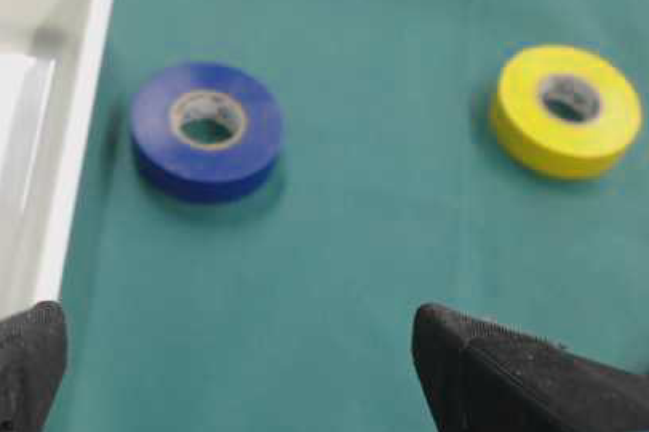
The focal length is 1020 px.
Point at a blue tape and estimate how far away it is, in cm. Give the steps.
Location: (194, 170)
Opposite edges: (131, 132), (282, 132)
Size in the image = 282 - 131 = 151 px
Physical size ≈ 7.2 cm
Depth = focal length * physical size / size in the image = 1020 * 7.2 / 151 = 48.6 cm
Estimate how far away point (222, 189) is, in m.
0.48
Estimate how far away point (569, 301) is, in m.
0.48
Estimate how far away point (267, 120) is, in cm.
49.4
